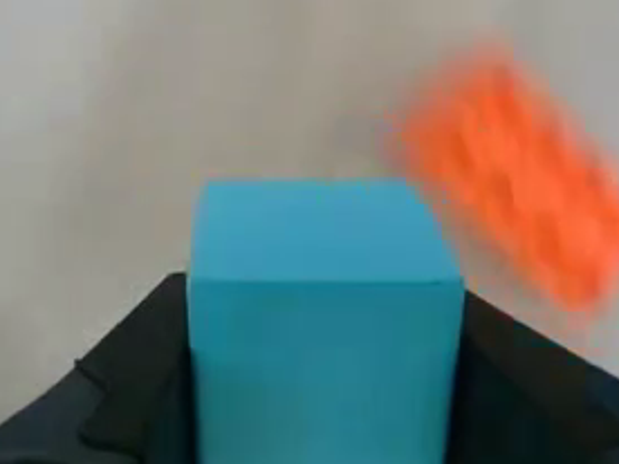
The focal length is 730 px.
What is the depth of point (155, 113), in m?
0.184
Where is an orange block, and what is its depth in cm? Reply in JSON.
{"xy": [523, 182], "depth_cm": 18.1}
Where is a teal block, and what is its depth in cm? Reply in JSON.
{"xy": [319, 301], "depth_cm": 7.9}
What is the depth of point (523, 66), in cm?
19.7
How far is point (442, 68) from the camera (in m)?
0.194
